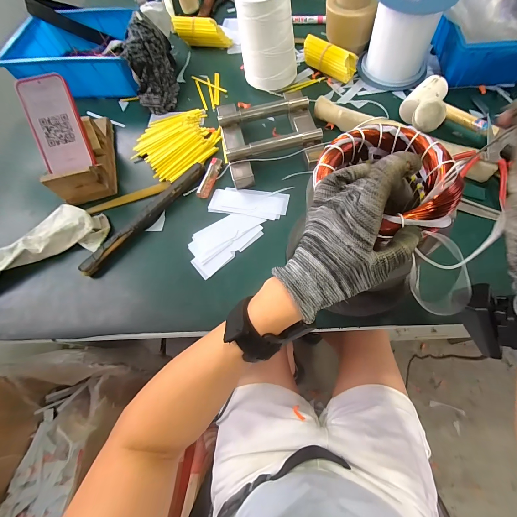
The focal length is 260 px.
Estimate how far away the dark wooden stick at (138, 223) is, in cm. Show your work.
Edges: (83, 273), (204, 166)
Real span ≈ 27.8 cm
Apparent span = √((204 - 83)² + (273 - 166)²) = 162 px
Depth = focal length · real span / apparent span = 260 · 27.8 / 162 = 44.6 cm
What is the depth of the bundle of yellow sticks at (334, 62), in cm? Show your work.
Edges: (303, 45), (356, 71)
Real span ≈ 13.0 cm
Apparent span = √((356 - 303)² + (71 - 45)²) = 59 px
Depth = focal length · real span / apparent span = 260 · 13.0 / 59 = 57.3 cm
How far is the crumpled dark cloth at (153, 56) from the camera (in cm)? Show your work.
Edges: (134, 12), (173, 111)
Real span ≈ 23.0 cm
Apparent span = √((173 - 134)² + (111 - 12)²) = 106 px
Depth = focal length · real span / apparent span = 260 · 23.0 / 106 = 56.4 cm
